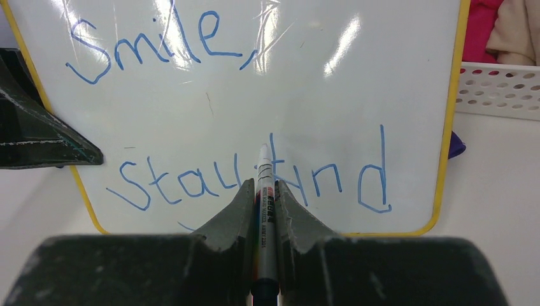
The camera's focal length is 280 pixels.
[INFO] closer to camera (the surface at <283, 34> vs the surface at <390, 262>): The surface at <390, 262>.
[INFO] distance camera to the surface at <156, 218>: 28.5 centimeters.
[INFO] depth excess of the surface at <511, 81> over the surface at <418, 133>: 6.6 centimeters.
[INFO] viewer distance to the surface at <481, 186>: 29.6 centimeters.
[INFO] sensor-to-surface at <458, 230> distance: 27.7 centimeters.
